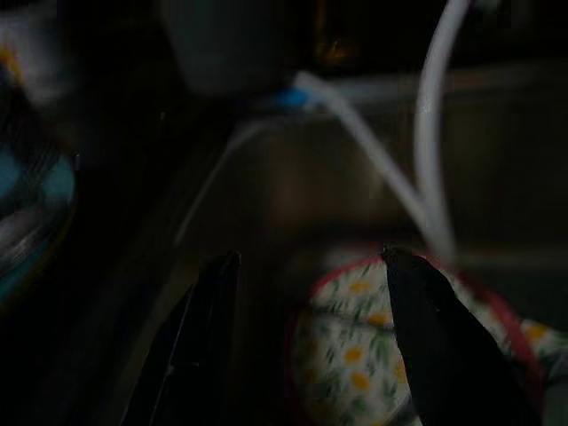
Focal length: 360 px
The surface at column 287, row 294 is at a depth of 38.7 cm.
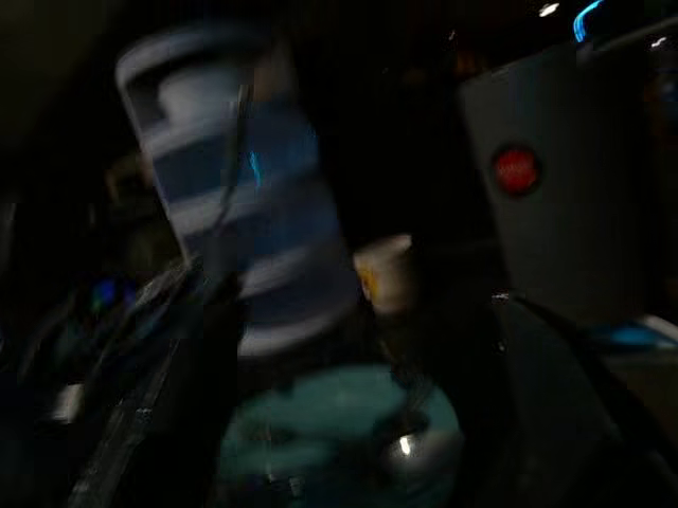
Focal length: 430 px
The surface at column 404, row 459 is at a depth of 28.7 cm.
